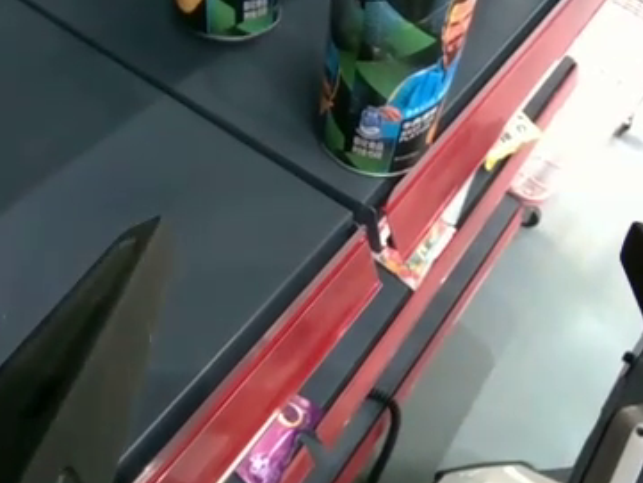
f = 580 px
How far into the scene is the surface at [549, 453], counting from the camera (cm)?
118.1

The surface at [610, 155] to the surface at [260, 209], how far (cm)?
164.8

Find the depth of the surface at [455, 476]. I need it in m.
0.936

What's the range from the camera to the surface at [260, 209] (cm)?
30.5

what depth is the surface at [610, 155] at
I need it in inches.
66.1

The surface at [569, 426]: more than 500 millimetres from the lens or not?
yes

